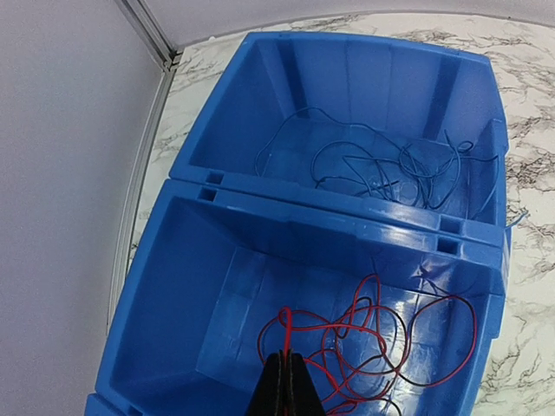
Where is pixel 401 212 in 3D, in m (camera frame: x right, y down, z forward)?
(0.059, -0.001, 0.139)

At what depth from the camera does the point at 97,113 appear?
1.095 feet

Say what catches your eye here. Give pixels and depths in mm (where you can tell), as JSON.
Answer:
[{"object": "metal frame post", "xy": [147, 147], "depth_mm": 384}, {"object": "red cable", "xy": [287, 325]}]

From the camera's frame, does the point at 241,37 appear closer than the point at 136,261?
No

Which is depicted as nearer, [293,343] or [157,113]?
[293,343]

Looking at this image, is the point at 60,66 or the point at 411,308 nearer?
the point at 411,308

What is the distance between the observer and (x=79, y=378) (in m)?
0.258

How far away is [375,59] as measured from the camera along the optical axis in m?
0.204

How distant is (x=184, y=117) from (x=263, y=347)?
0.978 ft

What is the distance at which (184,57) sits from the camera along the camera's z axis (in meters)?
0.422

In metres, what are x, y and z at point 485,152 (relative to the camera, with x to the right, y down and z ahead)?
(0.180, -0.054, 0.214)

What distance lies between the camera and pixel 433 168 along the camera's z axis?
25.6 cm

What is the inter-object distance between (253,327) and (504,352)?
225mm

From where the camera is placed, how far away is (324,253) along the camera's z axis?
0.198m

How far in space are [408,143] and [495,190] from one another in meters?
0.107

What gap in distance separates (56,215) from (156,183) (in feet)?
0.428

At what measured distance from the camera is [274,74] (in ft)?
0.828

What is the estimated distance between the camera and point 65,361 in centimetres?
24.6
